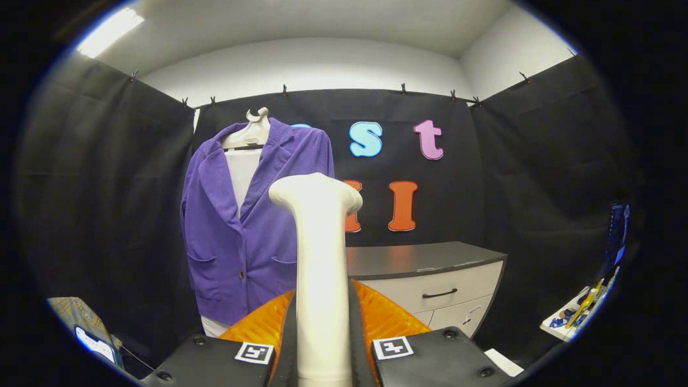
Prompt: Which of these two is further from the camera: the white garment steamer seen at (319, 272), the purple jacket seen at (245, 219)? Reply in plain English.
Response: Comparing how far the white garment steamer seen at (319, 272) and the purple jacket seen at (245, 219) are from the camera, the farther is the purple jacket.

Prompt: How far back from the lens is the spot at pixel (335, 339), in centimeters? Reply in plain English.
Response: The camera is separated from the spot at pixel (335, 339) by 8.3 centimeters.

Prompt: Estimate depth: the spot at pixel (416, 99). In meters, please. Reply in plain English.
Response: From the viewpoint of this photo, the spot at pixel (416, 99) is 1.167 meters away.

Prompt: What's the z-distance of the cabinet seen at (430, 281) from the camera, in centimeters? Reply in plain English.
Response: The cabinet seen at (430, 281) has a depth from the camera of 49.0 centimeters.

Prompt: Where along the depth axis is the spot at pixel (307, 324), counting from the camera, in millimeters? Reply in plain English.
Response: The spot at pixel (307, 324) lies at roughly 91 millimeters from the camera.

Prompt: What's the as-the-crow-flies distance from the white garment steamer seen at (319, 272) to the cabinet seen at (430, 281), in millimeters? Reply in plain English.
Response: The segment joining the white garment steamer seen at (319, 272) and the cabinet seen at (430, 281) has a length of 491 millimeters.

